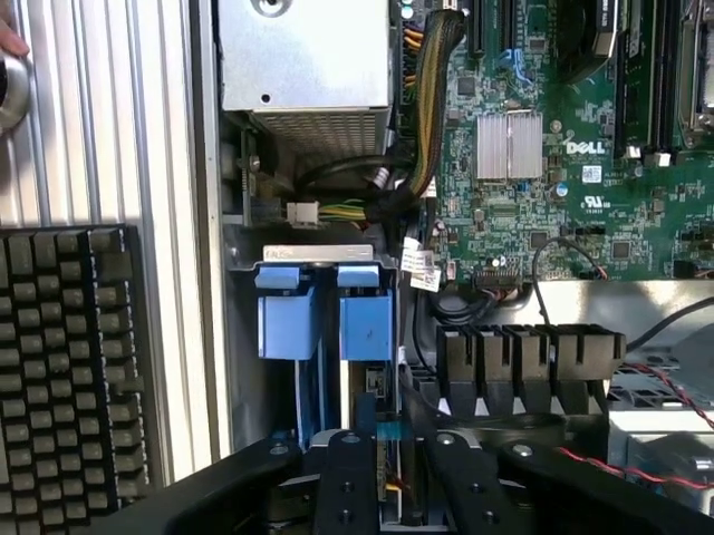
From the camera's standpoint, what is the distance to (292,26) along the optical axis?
0.161m

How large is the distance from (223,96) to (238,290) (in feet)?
0.252

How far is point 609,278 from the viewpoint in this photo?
0.312 meters

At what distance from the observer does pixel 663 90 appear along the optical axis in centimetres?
29.2

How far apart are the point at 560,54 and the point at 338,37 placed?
192 mm

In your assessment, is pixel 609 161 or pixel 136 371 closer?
pixel 609 161

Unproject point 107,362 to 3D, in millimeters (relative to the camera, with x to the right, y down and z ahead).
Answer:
(-184, 67, 322)

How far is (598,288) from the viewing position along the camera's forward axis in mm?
325

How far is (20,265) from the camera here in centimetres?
31.3

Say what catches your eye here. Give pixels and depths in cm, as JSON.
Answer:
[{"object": "blue-framed metal disk", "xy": [366, 329], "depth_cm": 18.2}]

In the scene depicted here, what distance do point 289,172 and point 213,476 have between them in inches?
6.60

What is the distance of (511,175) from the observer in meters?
0.299

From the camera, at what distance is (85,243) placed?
31.4 centimetres

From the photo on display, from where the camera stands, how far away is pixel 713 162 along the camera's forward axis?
0.303 m

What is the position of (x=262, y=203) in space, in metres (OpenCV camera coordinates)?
(-0.041, -0.030, 0.193)

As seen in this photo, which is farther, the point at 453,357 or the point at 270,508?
the point at 453,357

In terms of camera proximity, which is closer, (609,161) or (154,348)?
(609,161)

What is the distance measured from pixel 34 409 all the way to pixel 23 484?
60mm
